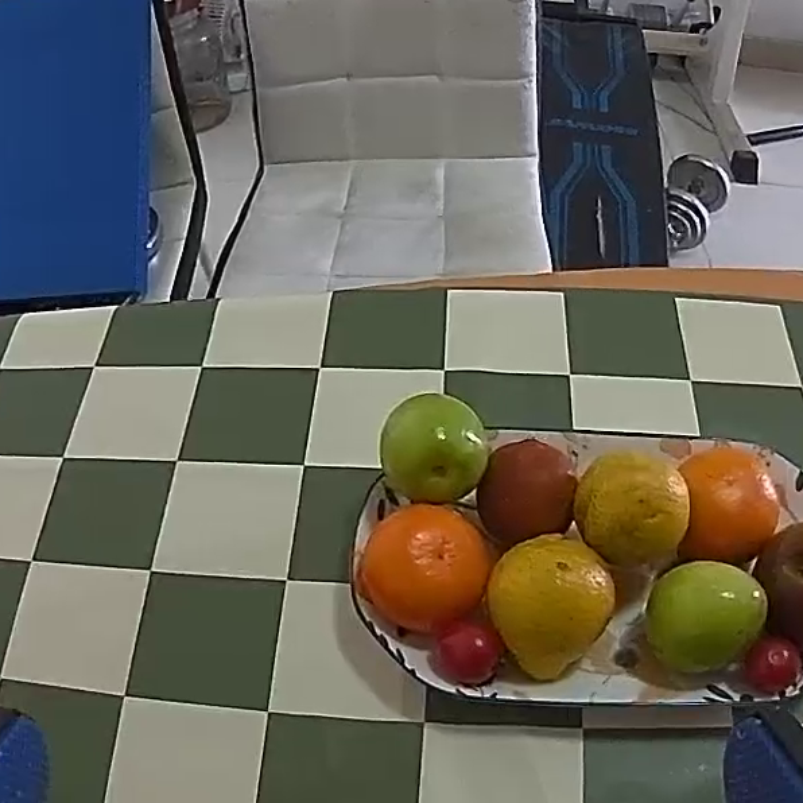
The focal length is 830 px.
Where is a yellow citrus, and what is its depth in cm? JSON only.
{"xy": [631, 509], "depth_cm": 37.7}
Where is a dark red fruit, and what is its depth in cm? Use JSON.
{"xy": [528, 487], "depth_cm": 40.8}
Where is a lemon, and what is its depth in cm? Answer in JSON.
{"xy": [547, 604], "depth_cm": 36.7}
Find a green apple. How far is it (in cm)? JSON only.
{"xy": [703, 615], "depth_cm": 36.2}
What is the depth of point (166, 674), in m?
0.426
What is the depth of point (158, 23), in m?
0.952
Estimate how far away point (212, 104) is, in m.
2.025
